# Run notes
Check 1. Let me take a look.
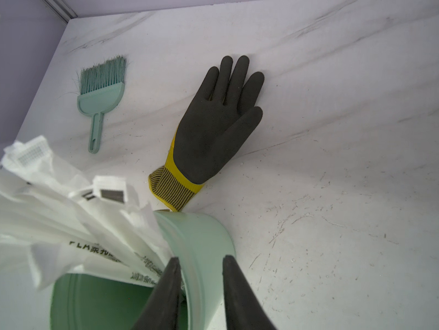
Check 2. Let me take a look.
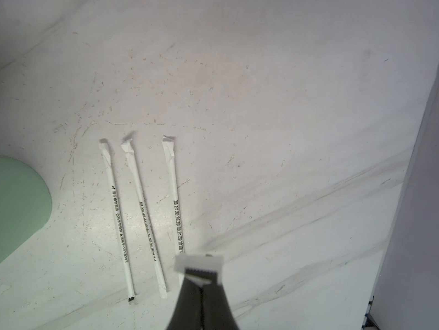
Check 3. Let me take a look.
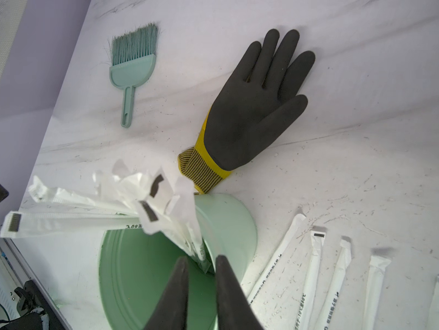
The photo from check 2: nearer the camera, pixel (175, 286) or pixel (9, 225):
pixel (9, 225)
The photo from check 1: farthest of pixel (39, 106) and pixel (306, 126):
pixel (39, 106)
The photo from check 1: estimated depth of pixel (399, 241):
0.214 m
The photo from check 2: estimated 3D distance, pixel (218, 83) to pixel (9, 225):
0.264 m
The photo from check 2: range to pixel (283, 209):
0.290 m
